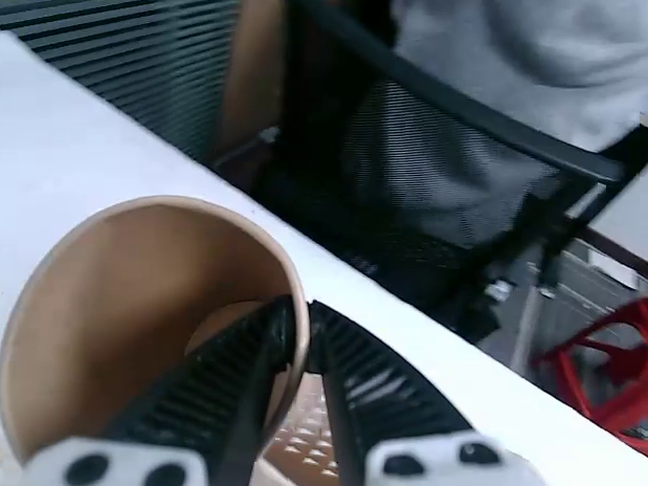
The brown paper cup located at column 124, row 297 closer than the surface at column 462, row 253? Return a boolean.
True
